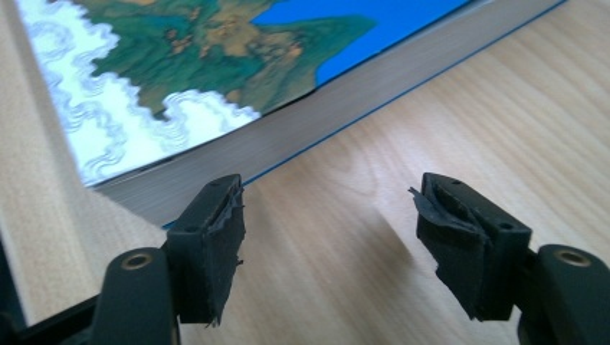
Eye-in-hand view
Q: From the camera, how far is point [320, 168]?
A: It's about 124 mm away.
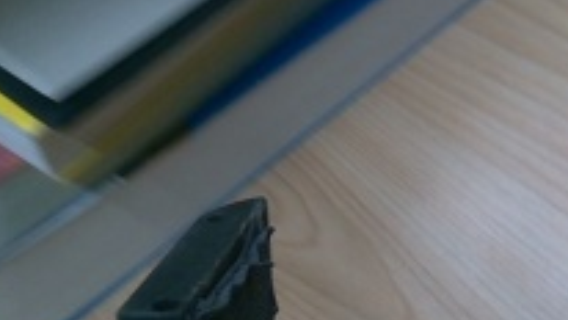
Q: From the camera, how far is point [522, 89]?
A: It's about 192 mm away.
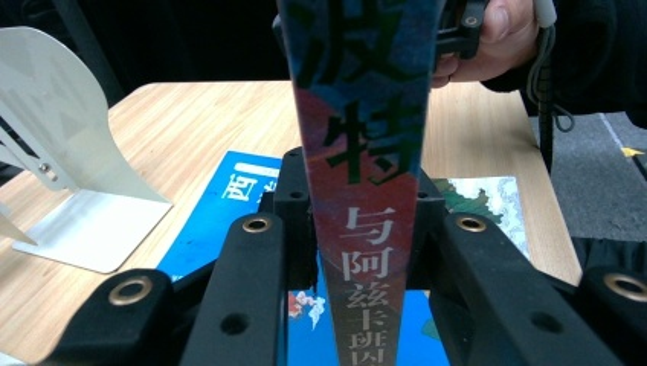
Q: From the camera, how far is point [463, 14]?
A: It's about 172 mm away.
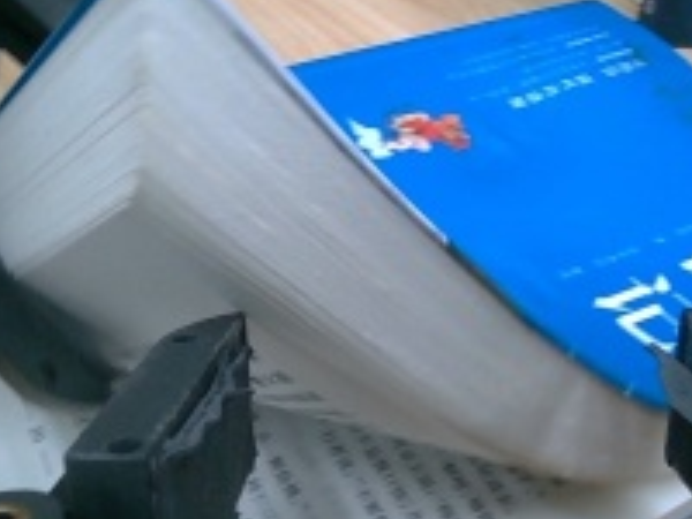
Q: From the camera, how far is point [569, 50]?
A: It's about 256 mm away.
